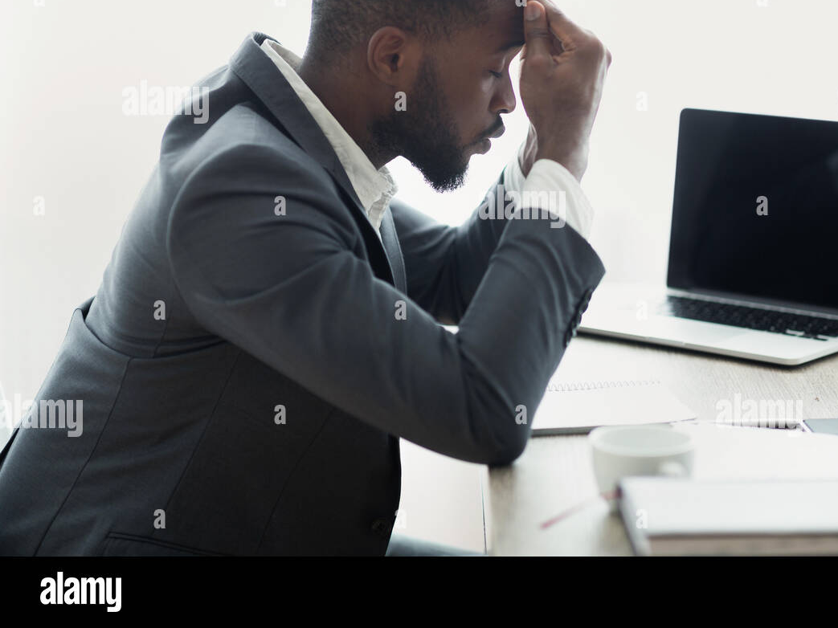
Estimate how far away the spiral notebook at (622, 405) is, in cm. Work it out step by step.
Opposite edges: (531, 427), (694, 417)
True size ≈ 17.3 cm
Size in pixels = √((694 − 531)² + (427 − 417)²) = 163 px
Focal length ≈ 950 px
Depth = focal length × true size ÷ size in pixels = 950 × 17.3 ÷ 163 = 100.8 cm
